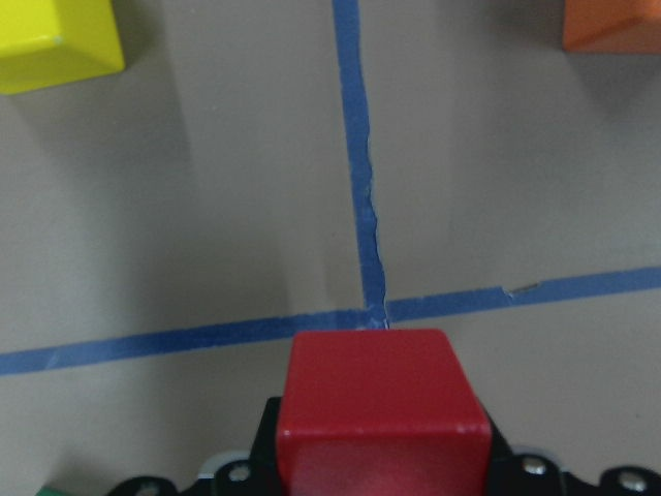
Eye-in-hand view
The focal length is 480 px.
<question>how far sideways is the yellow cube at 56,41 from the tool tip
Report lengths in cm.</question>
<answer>left: 9</answer>
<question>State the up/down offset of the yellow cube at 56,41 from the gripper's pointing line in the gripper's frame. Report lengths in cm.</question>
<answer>up: 12</answer>
